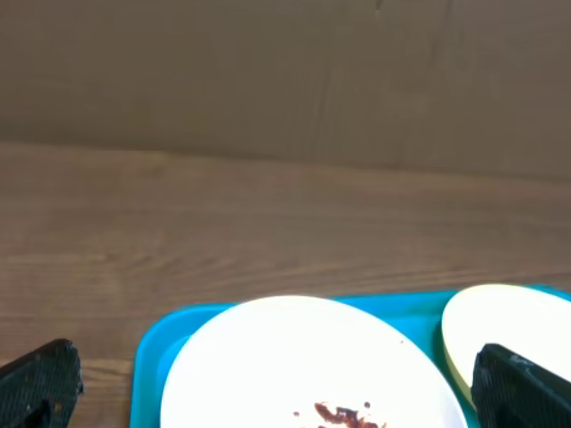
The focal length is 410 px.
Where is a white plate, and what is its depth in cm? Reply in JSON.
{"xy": [293, 353], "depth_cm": 29.9}
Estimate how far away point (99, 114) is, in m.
0.55
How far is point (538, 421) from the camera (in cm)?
7.3
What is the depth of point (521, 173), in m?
0.69
